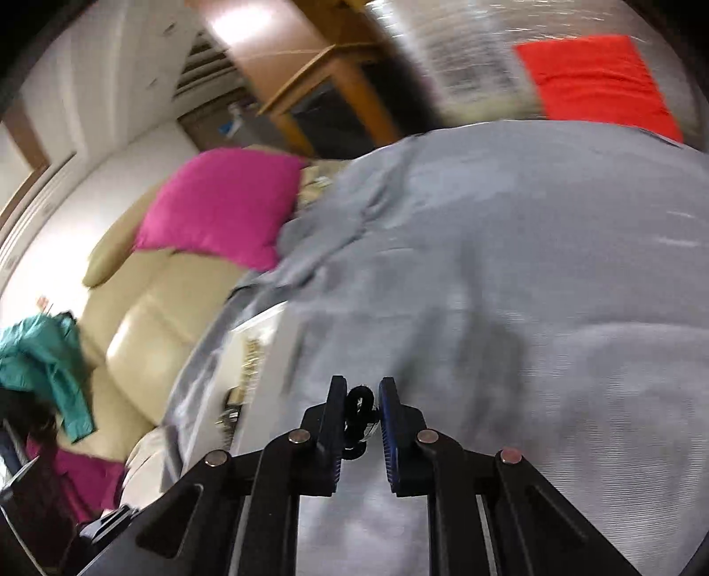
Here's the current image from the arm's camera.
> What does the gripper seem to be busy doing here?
Holding a small black object
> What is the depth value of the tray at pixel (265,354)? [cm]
30 cm
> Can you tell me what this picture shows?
A black two-fingered gripper holds a small dark item over a grey cloth-covered surface, with a white open box, a cream sofa, and pink and red cushions around it.
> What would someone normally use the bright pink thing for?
It is a cushion, normally used for resting against or adding comfort to a seat.
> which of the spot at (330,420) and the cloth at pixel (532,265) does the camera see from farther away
the cloth at pixel (532,265)
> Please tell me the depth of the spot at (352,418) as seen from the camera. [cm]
11 cm
